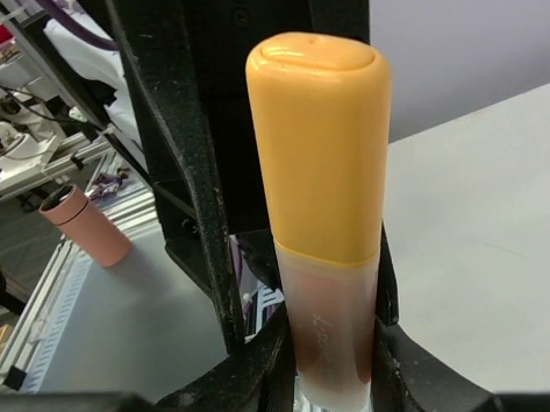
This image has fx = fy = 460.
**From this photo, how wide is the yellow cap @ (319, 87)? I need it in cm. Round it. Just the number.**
2

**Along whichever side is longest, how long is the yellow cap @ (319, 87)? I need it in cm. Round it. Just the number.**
4

